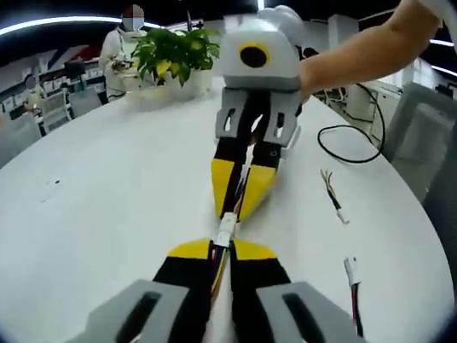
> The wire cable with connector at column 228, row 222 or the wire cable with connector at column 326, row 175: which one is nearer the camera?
the wire cable with connector at column 228, row 222
